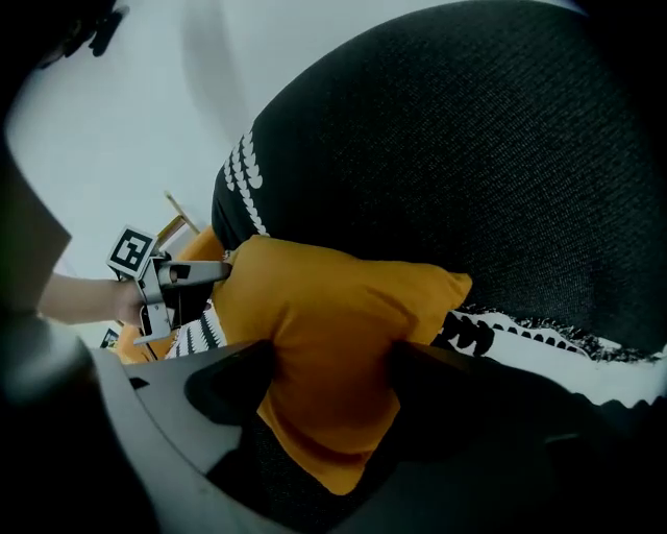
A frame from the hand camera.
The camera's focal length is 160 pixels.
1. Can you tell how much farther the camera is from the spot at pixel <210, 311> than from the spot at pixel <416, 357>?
Roughly 0.292 m
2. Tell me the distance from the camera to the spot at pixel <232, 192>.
Roughly 0.296 m
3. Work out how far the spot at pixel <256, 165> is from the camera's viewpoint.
Roughly 0.208 m
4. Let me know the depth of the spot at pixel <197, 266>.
Roughly 0.180 m
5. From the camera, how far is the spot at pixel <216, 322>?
Roughly 0.308 m
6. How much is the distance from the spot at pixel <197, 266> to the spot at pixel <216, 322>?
Roughly 0.201 m
